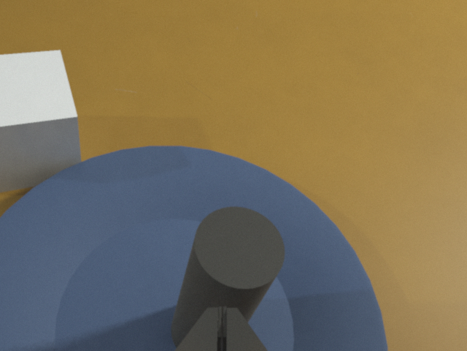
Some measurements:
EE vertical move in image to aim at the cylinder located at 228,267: Up.
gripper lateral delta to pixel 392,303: Right 0.097 metres.
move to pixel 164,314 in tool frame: Left 0.030 metres / down 0.041 metres / forward 0.070 metres.
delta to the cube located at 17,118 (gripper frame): Left 0.102 metres / up 0.056 metres / forward 0.089 metres.
